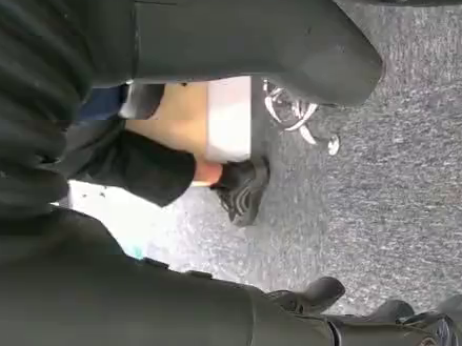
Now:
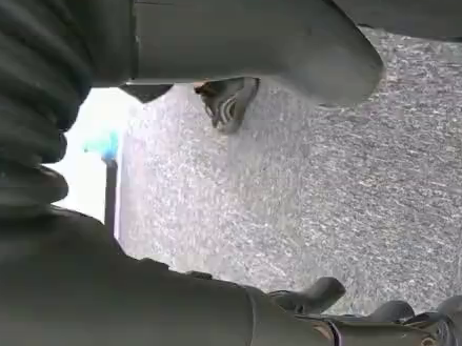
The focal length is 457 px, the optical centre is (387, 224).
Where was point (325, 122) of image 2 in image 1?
[339, 195]
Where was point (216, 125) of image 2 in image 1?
[233, 219]
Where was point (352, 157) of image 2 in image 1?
[370, 224]
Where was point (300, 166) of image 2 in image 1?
[320, 243]
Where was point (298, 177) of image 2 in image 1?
[319, 254]
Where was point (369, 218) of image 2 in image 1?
[397, 281]
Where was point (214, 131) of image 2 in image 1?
[231, 226]
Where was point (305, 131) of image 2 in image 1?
[321, 208]
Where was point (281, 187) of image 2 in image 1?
[304, 268]
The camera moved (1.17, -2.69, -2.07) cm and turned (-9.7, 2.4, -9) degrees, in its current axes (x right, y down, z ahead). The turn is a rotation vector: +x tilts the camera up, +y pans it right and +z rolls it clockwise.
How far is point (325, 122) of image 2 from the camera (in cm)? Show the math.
In image 1: (339, 195)
Lens distortion: small
Without the rotation = (339, 195) rotated by (9.7, -2.4, 9) degrees = (330, 107)
Shift in y = 107 - 122 = -15 px
Pixels from centre = 107 - 224 = -117 px
Depth = (focal length × move down - pixels from centre × move ahead) / shift = (457 × (-2.69) - (-117) × (-2.07)) / (-15) = (-1229.33 - 242.19) / (-15) = -1471.52 / (-15) = 98.1 cm
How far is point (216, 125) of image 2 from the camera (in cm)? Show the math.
In image 1: (233, 219)
Lens distortion: small
Without the rotation = (233, 219) rotated by (9.7, -2.4, 9) degrees = (217, 114)
Shift in y = 114 - 125 = -11 px
Pixels from centre = 114 - 224 = -110 px
Depth = (focal length × move down - pixels from centre × move ahead) / shift = (457 × (-2.69) - (-110) × (-2.07)) / (-11) = (-1229.33 - 227.7) / (-11) = -1457.03 / (-11) = 132.5 cm
